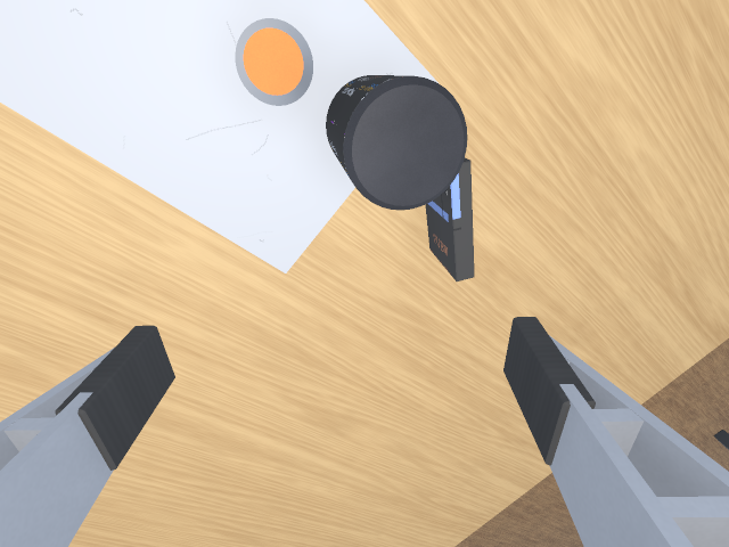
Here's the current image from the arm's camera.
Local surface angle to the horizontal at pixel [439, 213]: 90°
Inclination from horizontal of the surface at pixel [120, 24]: 0°
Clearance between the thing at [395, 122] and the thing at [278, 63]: 0.023 m
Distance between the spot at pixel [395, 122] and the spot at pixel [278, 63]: 0.067 m
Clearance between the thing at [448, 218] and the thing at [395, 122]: 0.011 m
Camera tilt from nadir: 30°
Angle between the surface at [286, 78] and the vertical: 90°
